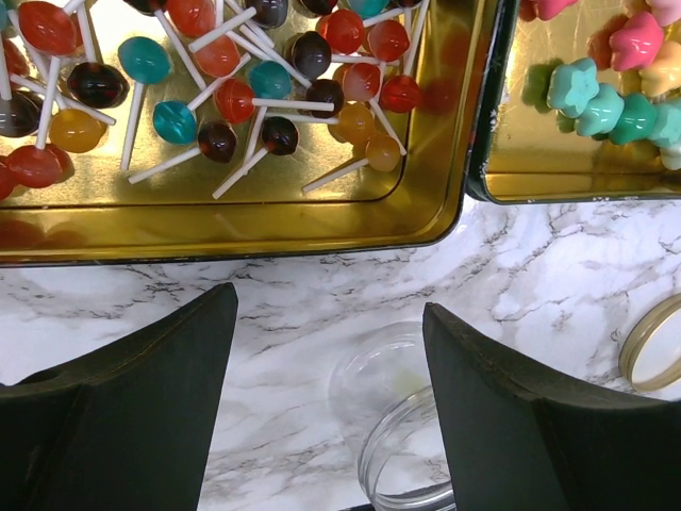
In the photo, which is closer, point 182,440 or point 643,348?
point 182,440

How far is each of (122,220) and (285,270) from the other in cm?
7.1

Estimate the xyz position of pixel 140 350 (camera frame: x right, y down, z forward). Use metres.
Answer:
(-0.047, 0.021, 0.096)

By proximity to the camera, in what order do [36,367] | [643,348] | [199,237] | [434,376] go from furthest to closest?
1. [643,348]
2. [36,367]
3. [199,237]
4. [434,376]

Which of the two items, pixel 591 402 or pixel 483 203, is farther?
pixel 483 203

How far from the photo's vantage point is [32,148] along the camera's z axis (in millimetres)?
131

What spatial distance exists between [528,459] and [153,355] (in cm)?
7.8

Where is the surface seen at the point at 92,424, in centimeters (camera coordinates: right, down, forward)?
(-4.2, 2.7, 6.8)

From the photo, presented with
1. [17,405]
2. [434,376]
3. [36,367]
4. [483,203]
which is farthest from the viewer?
[483,203]

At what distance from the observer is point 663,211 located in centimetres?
25.8

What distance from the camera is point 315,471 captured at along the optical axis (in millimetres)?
261

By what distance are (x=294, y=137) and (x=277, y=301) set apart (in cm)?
8.1

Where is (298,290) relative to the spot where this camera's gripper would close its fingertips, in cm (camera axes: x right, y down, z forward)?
(-1.5, -0.5, 5.1)

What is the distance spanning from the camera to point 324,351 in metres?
0.221

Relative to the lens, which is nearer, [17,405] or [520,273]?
[17,405]

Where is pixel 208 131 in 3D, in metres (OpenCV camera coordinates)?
(-0.047, -0.045, 0.144)

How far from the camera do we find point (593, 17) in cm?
18.1

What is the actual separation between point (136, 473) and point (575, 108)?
20.6 cm

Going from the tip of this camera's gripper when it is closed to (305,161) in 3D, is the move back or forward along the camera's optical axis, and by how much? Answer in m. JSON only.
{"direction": "forward", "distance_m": 0.021}

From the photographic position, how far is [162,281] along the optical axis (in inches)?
6.98

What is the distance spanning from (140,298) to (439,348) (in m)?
0.128

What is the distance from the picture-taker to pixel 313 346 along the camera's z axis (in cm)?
21.8

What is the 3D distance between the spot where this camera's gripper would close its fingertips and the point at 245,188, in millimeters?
61

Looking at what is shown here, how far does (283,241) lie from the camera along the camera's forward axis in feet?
0.468

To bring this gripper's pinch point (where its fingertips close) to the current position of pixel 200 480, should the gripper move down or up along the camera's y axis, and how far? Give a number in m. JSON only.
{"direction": "down", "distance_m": 0.045}

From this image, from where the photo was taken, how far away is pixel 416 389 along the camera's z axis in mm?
256

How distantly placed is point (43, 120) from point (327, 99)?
0.092 metres
